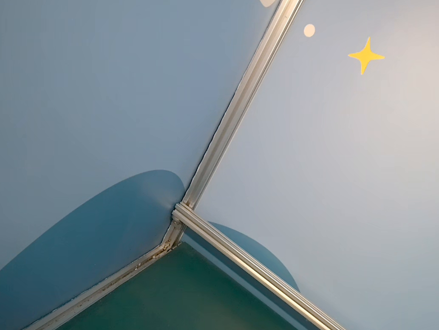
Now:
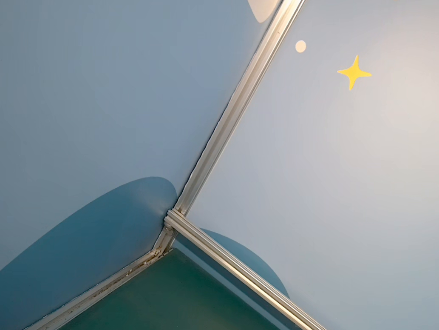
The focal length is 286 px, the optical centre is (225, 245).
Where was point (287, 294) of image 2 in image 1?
[298, 288]
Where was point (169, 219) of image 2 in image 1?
[177, 212]
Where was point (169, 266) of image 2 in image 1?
[178, 260]
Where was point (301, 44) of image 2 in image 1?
[310, 27]
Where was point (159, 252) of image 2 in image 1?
[167, 246]
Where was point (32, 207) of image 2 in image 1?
[35, 202]
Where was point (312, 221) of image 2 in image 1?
[322, 212]
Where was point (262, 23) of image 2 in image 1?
[268, 8]
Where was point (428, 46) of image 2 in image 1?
out of view
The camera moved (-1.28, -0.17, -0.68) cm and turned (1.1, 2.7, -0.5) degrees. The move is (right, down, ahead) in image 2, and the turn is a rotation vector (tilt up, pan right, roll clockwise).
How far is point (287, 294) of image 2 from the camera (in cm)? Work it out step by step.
In image 1: (298, 288)
Lens distortion: small
Without the rotation = (298, 288) rotated by (-1.1, -2.7, 0.5) degrees = (284, 294)
Shift in x = 284 − 287 = -3 px, too small to triangulate
Depth ≈ 72.9 cm
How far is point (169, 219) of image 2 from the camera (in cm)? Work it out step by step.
In image 1: (177, 212)
Lens distortion: small
Without the rotation = (177, 212) rotated by (-1.1, -2.7, 0.5) degrees = (163, 217)
Shift in x = 163 − 169 = -6 px, too small to triangulate
Depth ≈ 69.7 cm
